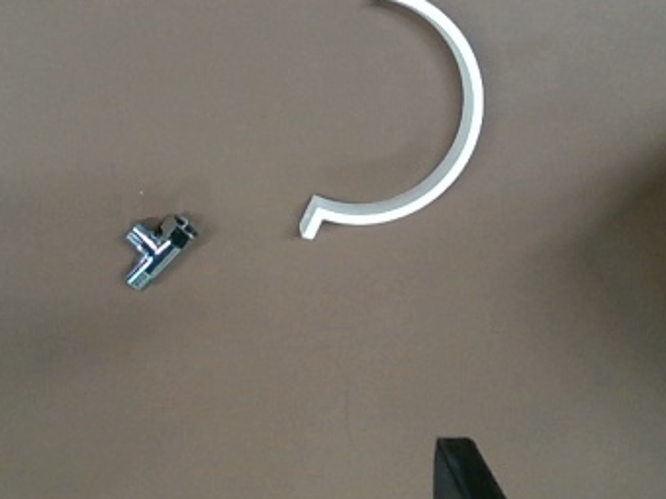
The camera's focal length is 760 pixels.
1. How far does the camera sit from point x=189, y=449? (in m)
0.582 m
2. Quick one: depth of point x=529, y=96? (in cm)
53.2 cm
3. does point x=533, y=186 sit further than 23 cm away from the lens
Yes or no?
yes
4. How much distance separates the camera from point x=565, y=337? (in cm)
59.0 cm
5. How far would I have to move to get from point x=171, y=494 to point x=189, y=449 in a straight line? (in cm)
4.1 cm
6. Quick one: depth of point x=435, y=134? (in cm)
53.1 cm
